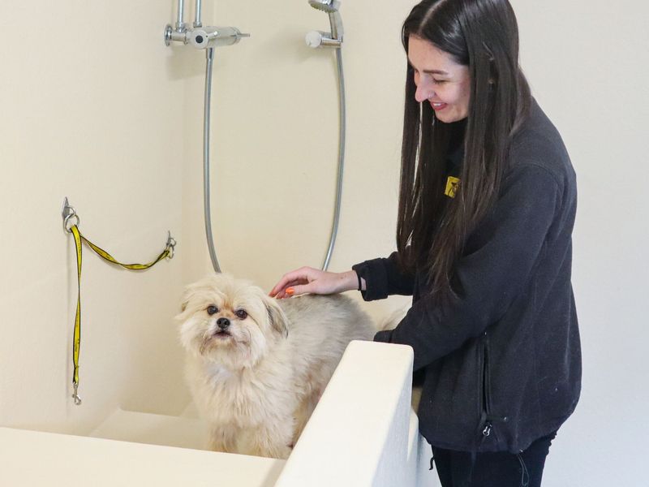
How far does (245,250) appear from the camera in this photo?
2479 mm

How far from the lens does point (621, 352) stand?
90.4 inches

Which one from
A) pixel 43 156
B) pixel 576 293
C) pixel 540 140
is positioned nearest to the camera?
pixel 540 140

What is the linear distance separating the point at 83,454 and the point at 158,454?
0.42ft

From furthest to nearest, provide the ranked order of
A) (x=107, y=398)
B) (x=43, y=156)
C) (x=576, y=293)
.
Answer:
(x=576, y=293) > (x=107, y=398) > (x=43, y=156)

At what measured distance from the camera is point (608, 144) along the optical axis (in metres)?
2.16

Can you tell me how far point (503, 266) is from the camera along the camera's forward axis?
1.22m

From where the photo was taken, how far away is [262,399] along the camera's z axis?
1.72m

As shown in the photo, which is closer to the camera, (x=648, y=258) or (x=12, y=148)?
(x=12, y=148)

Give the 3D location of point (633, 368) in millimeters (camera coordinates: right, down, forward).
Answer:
(940, 382, 2297)

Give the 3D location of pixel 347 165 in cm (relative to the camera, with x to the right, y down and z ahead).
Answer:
(7, -24, 235)

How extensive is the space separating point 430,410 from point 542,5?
1.28 meters

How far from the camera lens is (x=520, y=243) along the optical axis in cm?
120

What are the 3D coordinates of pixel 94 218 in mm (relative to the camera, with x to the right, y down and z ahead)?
(-533, -57, 1748)

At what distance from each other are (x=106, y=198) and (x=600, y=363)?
154 centimetres

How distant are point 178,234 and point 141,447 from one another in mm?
1086

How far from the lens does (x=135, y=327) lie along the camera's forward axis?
6.75 feet

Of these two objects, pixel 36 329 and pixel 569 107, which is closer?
pixel 36 329

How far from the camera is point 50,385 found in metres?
1.63

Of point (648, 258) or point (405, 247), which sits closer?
point (405, 247)

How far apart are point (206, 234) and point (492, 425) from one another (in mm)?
1332

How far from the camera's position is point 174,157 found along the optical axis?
7.26 ft

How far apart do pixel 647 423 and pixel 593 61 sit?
3.67 feet
